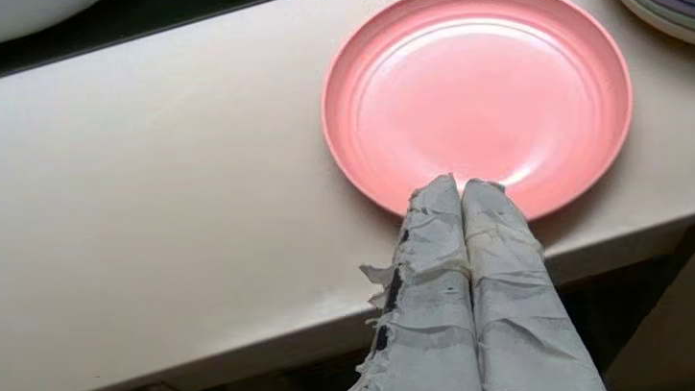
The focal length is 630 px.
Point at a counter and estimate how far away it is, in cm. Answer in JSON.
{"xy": [80, 202], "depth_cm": 43.5}
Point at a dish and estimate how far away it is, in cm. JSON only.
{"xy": [477, 91], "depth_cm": 43.9}
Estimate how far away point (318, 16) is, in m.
0.486
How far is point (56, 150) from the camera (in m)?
0.456
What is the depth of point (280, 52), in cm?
47.5
